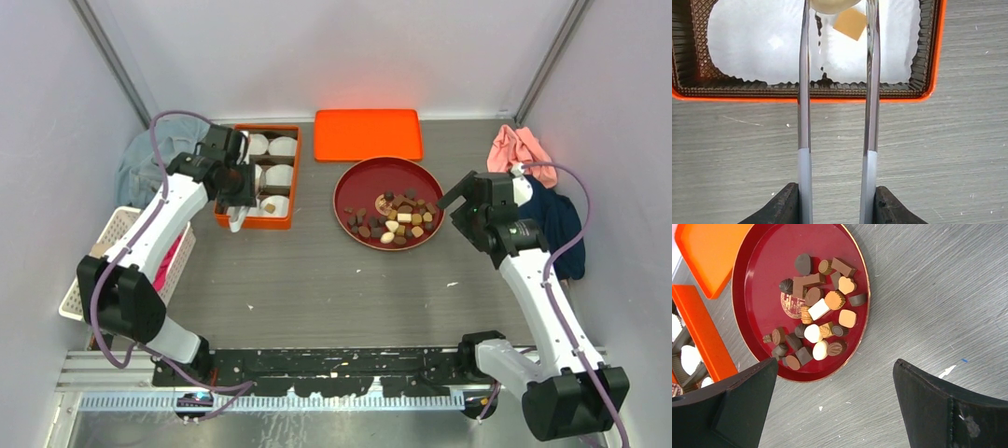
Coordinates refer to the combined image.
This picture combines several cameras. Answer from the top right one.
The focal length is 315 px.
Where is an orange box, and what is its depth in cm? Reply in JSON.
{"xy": [764, 91], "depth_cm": 24.0}
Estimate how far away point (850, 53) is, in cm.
27.1
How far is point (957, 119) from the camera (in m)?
0.31
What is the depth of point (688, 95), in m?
0.23
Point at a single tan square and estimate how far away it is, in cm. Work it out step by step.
Pixel: (850, 23)
Opposite edges: (843, 34), (857, 11)
Apparent span = sqrt((857 - 843)**2 + (34 - 11)**2) = 27 px
Physical span ~ 2.1 cm
Depth = focal length * physical span / apparent span = 315 * 2.1 / 27 = 24.5 cm
